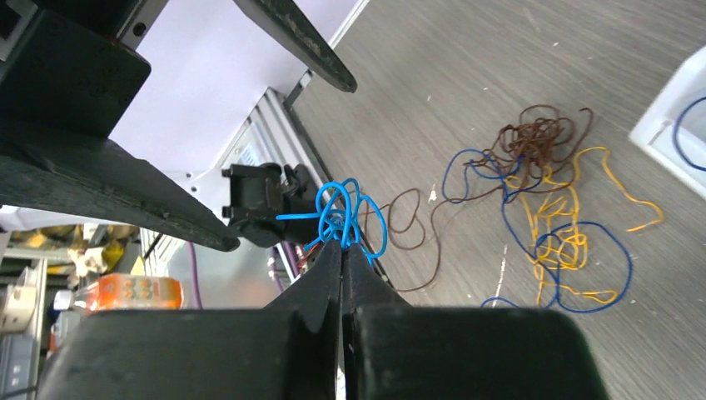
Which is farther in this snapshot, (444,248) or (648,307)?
(444,248)

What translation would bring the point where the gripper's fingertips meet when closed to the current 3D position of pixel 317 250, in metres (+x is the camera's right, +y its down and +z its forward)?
(-0.040, 0.045, 0.348)

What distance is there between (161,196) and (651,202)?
0.332 meters

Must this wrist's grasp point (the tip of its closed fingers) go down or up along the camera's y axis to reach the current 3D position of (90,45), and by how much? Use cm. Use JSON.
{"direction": "up", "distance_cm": 7.6}

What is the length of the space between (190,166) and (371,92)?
0.433 m

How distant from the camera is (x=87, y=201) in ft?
0.380

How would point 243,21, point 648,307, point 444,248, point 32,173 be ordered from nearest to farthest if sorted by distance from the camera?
1. point 32,173
2. point 648,307
3. point 444,248
4. point 243,21

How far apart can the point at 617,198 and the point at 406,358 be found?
1.090 ft

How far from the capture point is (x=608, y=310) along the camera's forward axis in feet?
0.909

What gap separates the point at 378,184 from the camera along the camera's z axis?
45.7 cm

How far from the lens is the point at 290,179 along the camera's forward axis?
1.807ft

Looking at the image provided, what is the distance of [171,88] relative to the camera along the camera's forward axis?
1.990ft

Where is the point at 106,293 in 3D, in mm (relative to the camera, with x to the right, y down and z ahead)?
(-424, 156, 626)

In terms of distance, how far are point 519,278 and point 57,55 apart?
0.346 m

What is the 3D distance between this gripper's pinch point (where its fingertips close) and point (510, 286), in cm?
24.1

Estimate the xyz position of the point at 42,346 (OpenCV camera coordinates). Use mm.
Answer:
(-2541, 1177, 2961)

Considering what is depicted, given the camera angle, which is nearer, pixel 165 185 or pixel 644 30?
pixel 165 185

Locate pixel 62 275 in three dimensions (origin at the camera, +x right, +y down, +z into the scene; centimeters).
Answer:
(-274.5, 67.8, 341.0)

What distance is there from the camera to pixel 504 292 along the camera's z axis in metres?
0.331

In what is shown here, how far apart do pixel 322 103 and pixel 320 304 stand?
1.711 feet

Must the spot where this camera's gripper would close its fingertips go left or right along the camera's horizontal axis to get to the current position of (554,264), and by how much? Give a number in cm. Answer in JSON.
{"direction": "right", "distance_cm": 18.0}

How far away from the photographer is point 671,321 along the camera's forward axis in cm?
25.2

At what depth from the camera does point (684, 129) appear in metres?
0.235

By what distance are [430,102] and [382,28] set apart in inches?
6.30

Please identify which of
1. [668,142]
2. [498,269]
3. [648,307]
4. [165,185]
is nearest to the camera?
[165,185]

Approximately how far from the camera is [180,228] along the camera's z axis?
0.429 feet

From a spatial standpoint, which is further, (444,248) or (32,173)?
(444,248)
